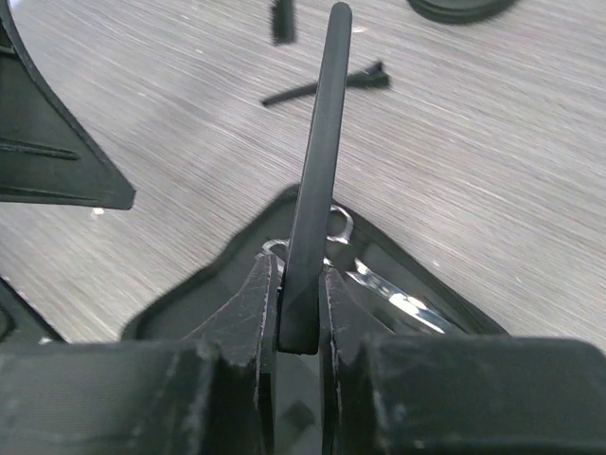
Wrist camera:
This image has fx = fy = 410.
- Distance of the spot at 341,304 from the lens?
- Its depth is about 10.1 cm.
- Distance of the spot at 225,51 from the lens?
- Its depth is about 41.4 cm.
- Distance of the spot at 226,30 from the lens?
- Its depth is about 42.3 cm.
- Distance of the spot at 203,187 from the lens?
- Its depth is about 36.4 cm.
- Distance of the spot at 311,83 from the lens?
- Its depth is about 37.2 cm.
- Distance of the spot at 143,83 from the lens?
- Its depth is about 42.4 cm.
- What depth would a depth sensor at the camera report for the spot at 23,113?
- The depth is 18.3 cm.
